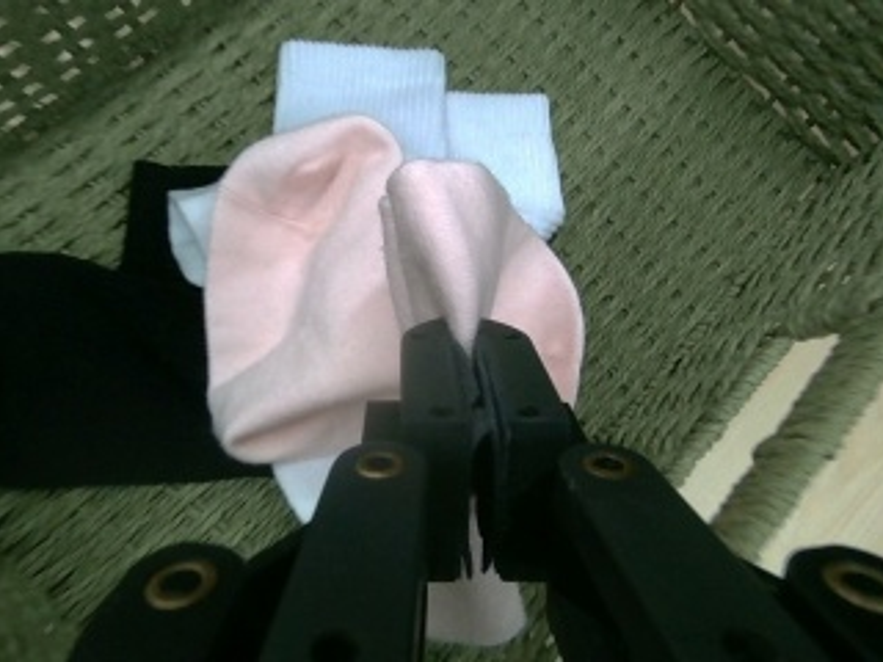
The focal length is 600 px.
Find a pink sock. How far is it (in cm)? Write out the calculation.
Location: (302, 318)
Edges: (207, 318), (540, 239)
Apparent size = √((540 - 207)² + (318 - 239)²) = 342 px
Actual size ≈ 10.4 cm
Depth = focal length · actual size / apparent size = 600 · 10.4 / 342 = 18.2 cm
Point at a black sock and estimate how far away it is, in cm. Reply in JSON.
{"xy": [37, 365], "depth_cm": 20.0}
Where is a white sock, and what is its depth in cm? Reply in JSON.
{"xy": [426, 106], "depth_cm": 24.1}
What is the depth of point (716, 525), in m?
0.134
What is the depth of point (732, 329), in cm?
22.9
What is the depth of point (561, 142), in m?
0.270
